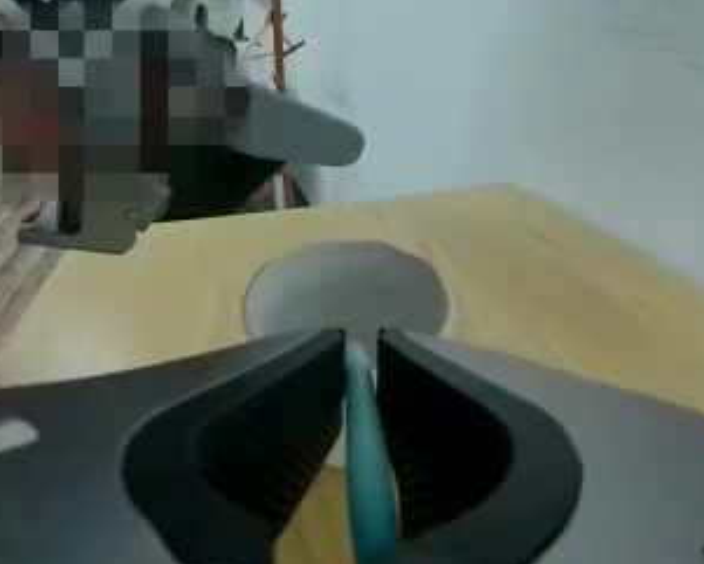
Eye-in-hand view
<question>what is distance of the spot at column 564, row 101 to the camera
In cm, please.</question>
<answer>approximately 36.4 centimeters</answer>
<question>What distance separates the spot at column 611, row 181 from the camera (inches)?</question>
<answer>approximately 13.7 inches</answer>
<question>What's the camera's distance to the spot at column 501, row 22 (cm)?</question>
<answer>approximately 39.9 centimeters</answer>
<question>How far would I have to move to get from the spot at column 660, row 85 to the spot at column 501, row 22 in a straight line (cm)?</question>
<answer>approximately 26.4 centimeters</answer>
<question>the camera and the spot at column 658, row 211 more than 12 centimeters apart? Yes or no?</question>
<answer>yes</answer>
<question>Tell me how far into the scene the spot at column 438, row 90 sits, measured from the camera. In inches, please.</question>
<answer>approximately 23.6 inches</answer>
